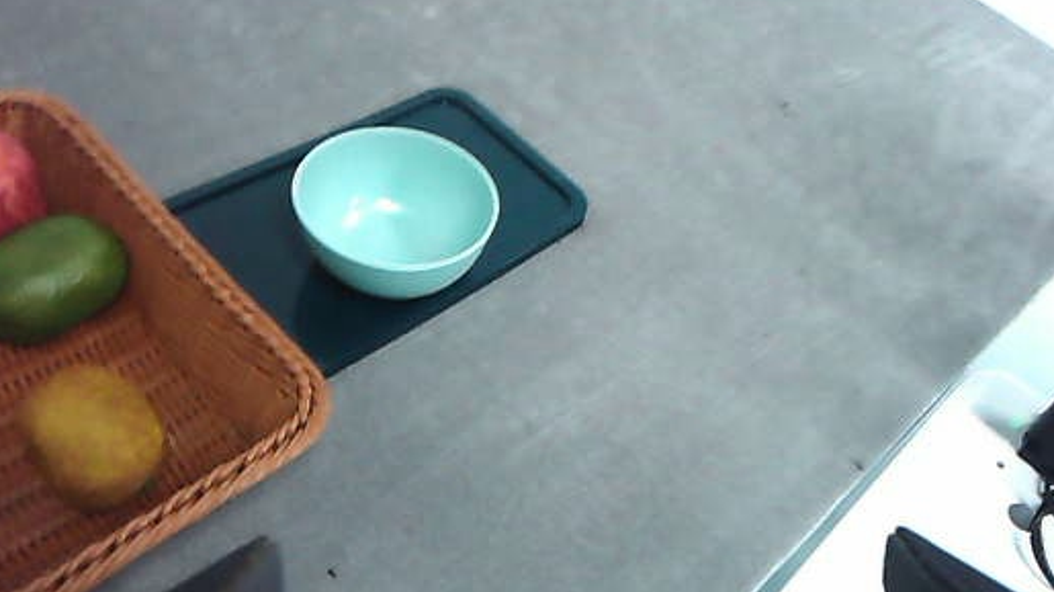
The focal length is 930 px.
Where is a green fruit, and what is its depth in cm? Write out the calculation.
Location: (46, 277)
Edge pixels: (12, 232), (68, 328)
Size in the image = sqrt((68 - 12)**2 + (328 - 232)**2) = 111 px
Actual size ~ 5.5 cm
Distance = focal length * actual size / size in the image = 930 * 5.5 / 111 = 46.1 cm
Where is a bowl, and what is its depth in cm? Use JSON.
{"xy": [396, 205], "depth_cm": 61.9}
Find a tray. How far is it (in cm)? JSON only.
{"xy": [240, 216], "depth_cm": 59.9}
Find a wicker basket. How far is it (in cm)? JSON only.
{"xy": [5, 554], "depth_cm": 43.1}
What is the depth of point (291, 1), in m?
0.752
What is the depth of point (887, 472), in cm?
58.7
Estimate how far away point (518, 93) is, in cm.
74.5
